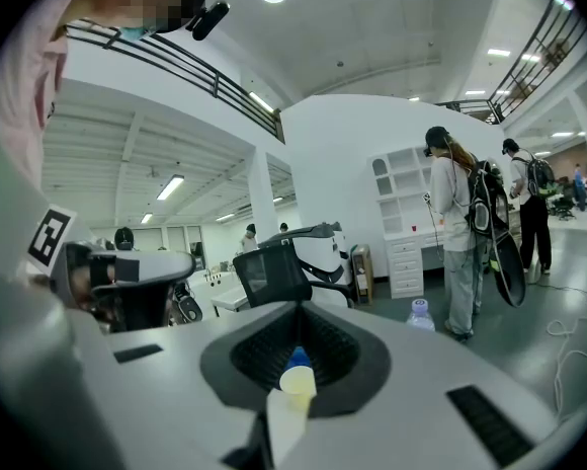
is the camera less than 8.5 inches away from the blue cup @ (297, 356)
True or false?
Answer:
False.
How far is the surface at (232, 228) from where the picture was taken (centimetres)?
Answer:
Roughly 597.9 centimetres from the viewpoint.
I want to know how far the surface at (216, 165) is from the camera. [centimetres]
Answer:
Roughly 255.6 centimetres from the viewpoint.
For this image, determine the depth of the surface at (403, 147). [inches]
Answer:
That's 67.6 inches.
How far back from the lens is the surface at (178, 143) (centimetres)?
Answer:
164.0 centimetres or so.
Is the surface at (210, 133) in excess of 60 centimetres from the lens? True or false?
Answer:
True.
